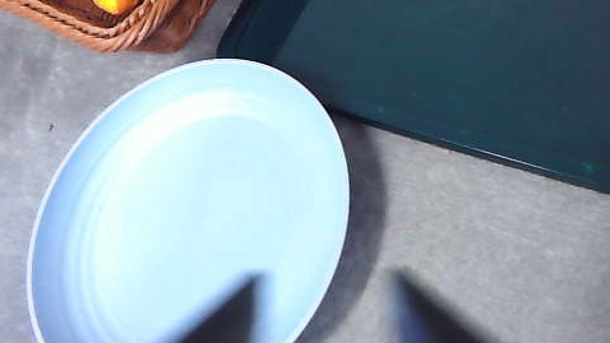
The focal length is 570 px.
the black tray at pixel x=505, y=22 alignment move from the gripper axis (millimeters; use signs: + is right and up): (99, 23)
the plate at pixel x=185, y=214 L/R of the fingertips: left
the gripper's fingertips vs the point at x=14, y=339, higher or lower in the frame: higher
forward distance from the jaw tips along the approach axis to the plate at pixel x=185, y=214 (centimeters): 20
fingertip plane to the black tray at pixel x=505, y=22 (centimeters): 21
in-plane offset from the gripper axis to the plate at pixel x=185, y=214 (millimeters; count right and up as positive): (-84, -91)
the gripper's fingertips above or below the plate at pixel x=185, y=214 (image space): below
